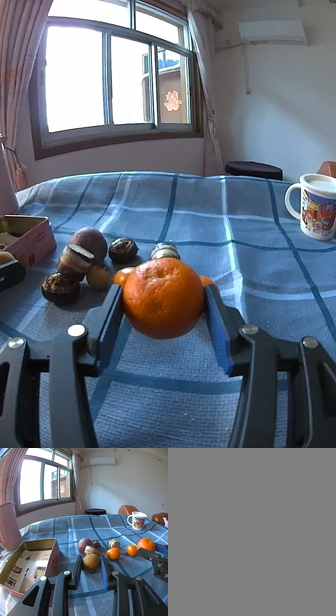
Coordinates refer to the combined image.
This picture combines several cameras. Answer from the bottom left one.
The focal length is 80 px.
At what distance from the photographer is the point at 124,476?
71.16 inches

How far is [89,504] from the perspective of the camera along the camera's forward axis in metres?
2.602

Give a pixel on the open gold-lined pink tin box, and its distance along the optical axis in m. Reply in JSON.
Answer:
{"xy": [24, 561], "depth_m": 0.199}

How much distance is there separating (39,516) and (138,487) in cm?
281.1

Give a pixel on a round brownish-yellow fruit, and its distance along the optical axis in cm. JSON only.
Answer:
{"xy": [91, 562], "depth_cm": 9.8}

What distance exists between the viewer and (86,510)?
88.28 inches

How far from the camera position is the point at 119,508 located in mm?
1814

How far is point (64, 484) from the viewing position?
1.966 m

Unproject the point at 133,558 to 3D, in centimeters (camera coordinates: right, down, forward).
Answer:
(15.1, 8.0, 20.1)

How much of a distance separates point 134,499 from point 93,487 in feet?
4.545

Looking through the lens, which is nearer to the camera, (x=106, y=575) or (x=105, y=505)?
(x=106, y=575)

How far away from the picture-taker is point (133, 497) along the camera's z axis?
1.991 meters

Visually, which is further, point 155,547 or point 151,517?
point 151,517

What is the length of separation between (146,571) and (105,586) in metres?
0.171

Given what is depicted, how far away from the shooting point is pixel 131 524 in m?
0.438

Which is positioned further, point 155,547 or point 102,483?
point 102,483

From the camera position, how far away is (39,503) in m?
1.240

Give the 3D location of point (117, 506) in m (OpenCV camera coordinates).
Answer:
(1.065, -0.846, 2.314)

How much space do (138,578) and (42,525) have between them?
1.532ft
